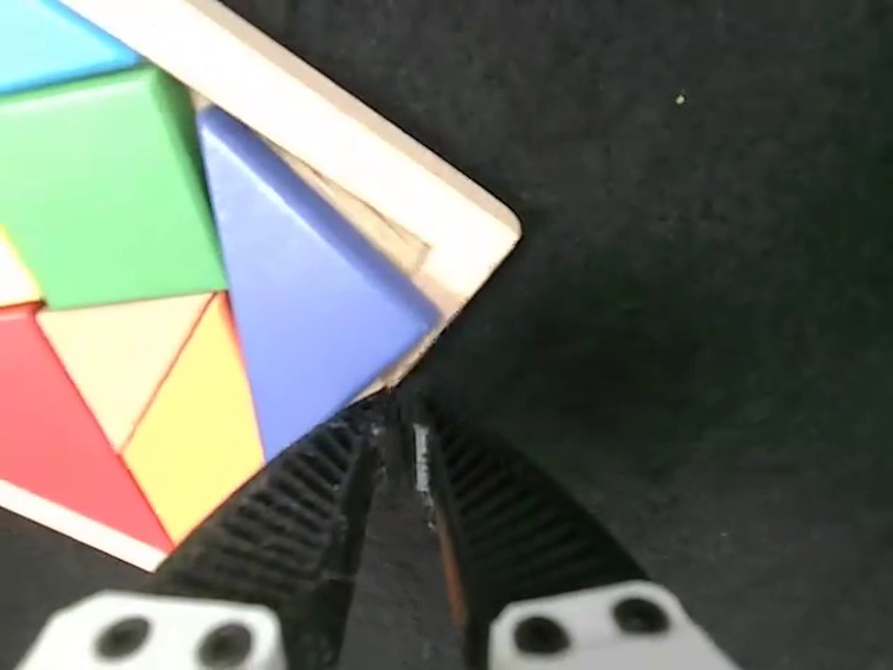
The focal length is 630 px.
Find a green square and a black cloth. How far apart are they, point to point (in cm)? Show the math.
Green square: at (103, 198), depth ≈ 10.2 cm
Black cloth: at (680, 338), depth ≈ 11.5 cm
Difference in the image plane ≈ 10.0 cm
Depth difference = 11.5 - 10.2 = 1.3 cm
Straight-line distance = sqrt(difference in the image plane^2 + depth difference^2) = sqrt(10.0^2 + 1.3^2) = 10.1 cm
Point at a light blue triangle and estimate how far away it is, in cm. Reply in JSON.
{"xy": [48, 45], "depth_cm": 9.2}
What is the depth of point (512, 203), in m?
0.104
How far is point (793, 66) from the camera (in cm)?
9.1
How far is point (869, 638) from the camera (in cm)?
15.5
